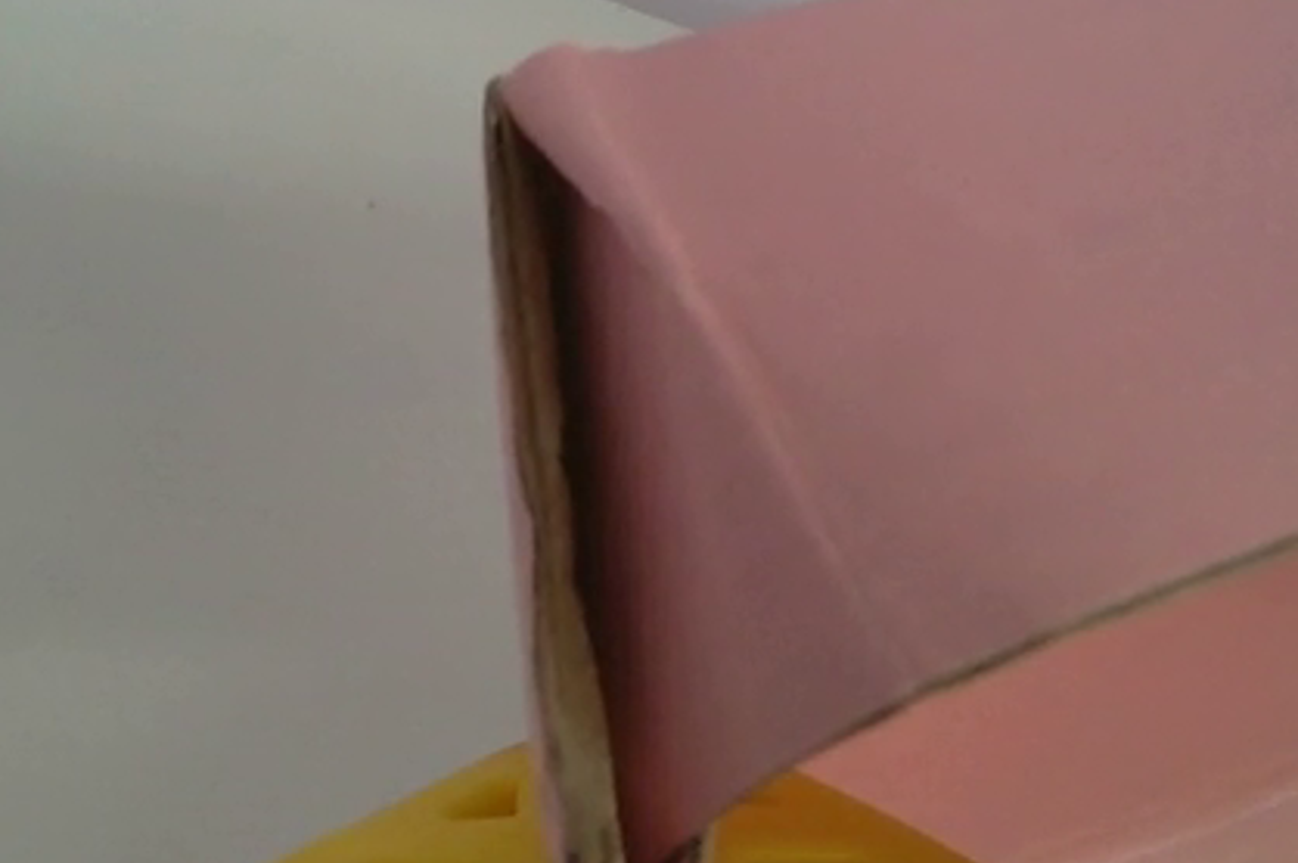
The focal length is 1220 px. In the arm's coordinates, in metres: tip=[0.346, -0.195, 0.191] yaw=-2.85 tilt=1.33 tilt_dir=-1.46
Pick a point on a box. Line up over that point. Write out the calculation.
Box: pixel (1066, 358)
Spot straight below the gripper: (641, 808)
Gap right in the picture: about -0.008 m (measured parallel to the ground, though from here the point appears right of the landing spot)
Gap up in the picture: about 0.001 m
Picture right, in the arm's axes = (cos(yaw), sin(yaw)) = (cos(-2.85), sin(-2.85)) = (-0.958, -0.287)
Picture up, in the arm's axes = (-sin(yaw), cos(yaw)) = (0.287, -0.958)
Move = gap right * picture right + gap up * picture up = -0.008 * (-0.958, -0.287) + 0.001 * (0.287, -0.958) = (0.008, 0.001) m
Goal = tip + move = (0.346, -0.195) + (0.008, 0.001) = (0.354, -0.194) m
Length of the move = sqrt(0.008^2 + 0.001^2) = 0.008 m
Already lined up (within 0.02 m)? 0.008 < 0.02, so yes
